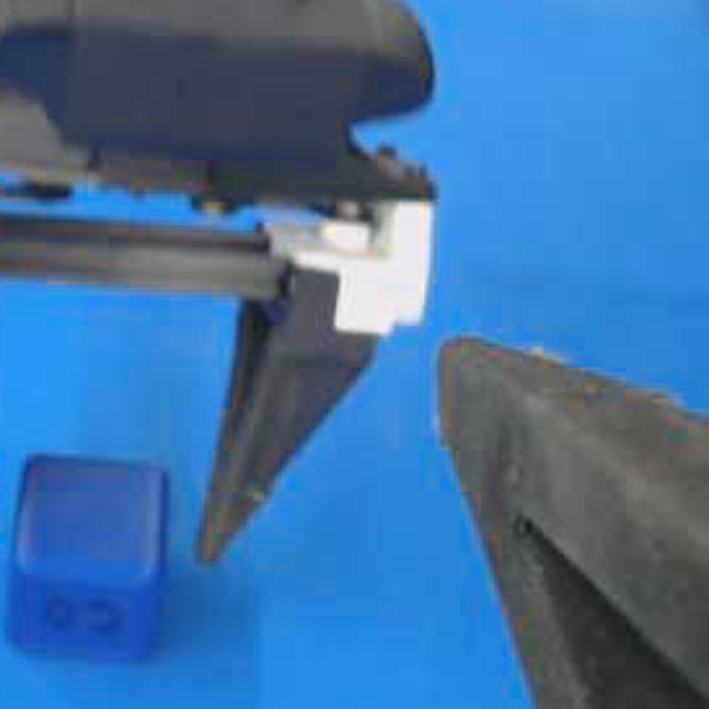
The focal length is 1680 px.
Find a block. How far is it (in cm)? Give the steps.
Location: (86, 552)
Endpoints: (79, 656), (97, 458)
Span in pixels = sqrt((97 - 79)^2 + (656 - 458)^2) = 199 px
Real span ≈ 5.3 cm
Distance = focal length * real span / span in pixels = 1680 * 5.3 / 199 = 44.7 cm
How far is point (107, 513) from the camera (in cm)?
44.6
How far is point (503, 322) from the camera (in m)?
0.585
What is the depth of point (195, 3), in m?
0.297
